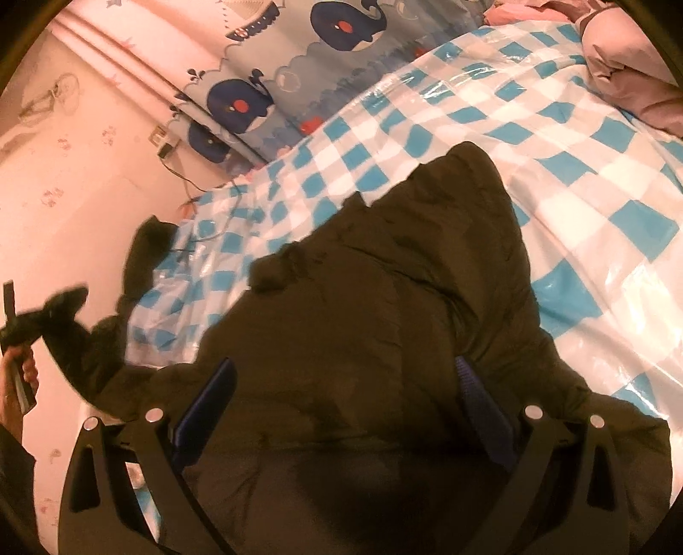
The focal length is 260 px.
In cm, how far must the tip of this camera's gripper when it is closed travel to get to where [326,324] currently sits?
13.7

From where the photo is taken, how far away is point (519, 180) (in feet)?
0.690

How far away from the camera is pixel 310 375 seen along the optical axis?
9.13 inches

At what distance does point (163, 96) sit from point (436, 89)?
0.893 meters

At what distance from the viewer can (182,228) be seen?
2.229ft

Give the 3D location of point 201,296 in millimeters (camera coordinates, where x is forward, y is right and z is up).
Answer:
(556, -331, -27)

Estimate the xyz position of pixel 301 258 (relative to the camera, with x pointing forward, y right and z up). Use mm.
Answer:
(384, -61, 39)

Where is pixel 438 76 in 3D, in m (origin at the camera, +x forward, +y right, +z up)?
(0.395, 0.202, 0.439)

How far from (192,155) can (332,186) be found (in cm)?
82.0

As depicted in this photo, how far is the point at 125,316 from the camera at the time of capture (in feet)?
1.849

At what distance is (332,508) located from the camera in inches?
4.87

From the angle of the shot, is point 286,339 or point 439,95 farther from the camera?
point 439,95

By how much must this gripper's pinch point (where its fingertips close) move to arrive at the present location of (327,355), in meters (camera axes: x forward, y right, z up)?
(0.105, -0.015, -0.028)

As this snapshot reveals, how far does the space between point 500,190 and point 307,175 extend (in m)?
0.480

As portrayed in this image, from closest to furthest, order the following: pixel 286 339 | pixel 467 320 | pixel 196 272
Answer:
pixel 467 320 < pixel 286 339 < pixel 196 272

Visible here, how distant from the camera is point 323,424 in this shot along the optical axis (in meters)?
0.185

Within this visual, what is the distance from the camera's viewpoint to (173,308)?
0.562 meters

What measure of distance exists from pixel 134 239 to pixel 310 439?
789mm

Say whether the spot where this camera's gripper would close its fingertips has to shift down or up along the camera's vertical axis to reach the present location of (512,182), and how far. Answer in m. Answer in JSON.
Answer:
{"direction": "up", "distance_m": 0.143}

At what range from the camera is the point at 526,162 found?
209 mm

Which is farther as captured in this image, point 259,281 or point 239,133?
point 239,133

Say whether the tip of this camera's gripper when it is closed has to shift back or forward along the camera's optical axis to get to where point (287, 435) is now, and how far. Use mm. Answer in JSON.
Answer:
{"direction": "forward", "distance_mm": 67}

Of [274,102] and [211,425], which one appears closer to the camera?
[211,425]

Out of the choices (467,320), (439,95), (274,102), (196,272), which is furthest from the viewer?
(274,102)

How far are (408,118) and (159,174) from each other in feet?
3.663

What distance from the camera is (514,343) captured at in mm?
126

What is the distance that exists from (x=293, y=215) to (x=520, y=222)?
1.442 ft
